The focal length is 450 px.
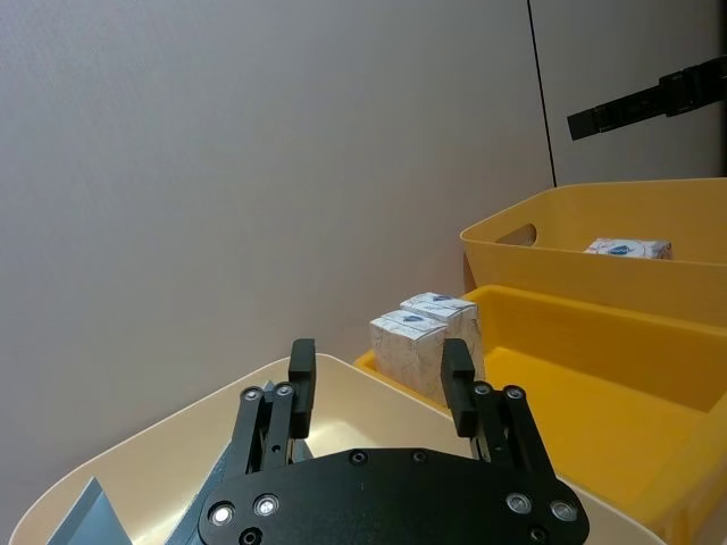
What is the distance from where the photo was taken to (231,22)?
0.352m

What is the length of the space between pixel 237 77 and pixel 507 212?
1.106ft

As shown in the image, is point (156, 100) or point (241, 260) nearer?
point (156, 100)

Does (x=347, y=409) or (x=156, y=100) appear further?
(x=347, y=409)

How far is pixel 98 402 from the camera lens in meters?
0.339

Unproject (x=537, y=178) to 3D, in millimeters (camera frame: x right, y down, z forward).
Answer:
(221, -120, 561)

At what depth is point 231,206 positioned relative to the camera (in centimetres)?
37.1

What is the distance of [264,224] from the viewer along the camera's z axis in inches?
15.28

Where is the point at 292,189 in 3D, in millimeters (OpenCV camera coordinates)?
(-62, -76, 397)

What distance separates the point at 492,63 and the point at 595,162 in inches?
9.01

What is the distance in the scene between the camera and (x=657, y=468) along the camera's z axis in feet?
0.953

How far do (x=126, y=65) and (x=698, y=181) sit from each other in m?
0.526

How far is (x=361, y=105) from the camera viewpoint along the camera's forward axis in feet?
1.378

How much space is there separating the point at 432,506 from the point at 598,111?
0.287m

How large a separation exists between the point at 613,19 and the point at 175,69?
1.858 ft

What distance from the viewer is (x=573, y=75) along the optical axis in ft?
1.848

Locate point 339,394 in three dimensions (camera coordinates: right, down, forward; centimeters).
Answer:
(-2.1, 10.6, 39.4)

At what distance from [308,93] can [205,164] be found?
11.1cm

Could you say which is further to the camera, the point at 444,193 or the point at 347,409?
the point at 444,193

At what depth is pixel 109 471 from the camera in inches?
13.31

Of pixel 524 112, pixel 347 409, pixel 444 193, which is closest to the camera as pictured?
pixel 347 409

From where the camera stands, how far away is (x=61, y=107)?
11.93 inches

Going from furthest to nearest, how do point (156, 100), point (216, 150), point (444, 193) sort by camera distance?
point (444, 193) → point (216, 150) → point (156, 100)
